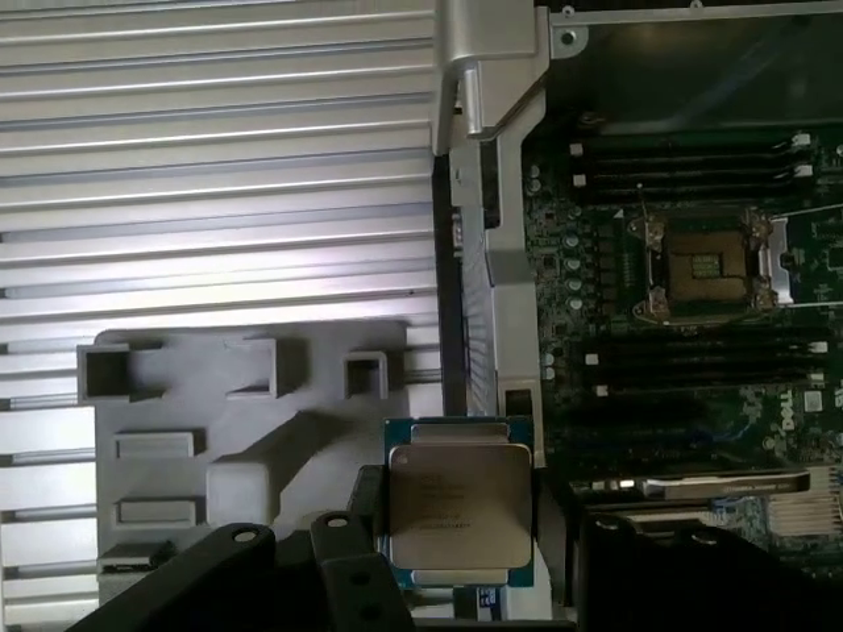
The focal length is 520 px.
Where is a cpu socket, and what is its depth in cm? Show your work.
Location: (715, 273)
Endpoints: (645, 271), (779, 264)
Size in the image = √((779 - 645)² + (271 - 264)²) = 134 px
True size ≈ 8.8 cm
Depth = focal length × true size / size in the image = 520 × 8.8 / 134 = 34.1 cm
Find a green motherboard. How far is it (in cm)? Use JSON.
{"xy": [686, 250], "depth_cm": 34.6}
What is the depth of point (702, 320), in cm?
34.7
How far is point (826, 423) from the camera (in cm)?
34.8
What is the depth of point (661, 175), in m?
0.350
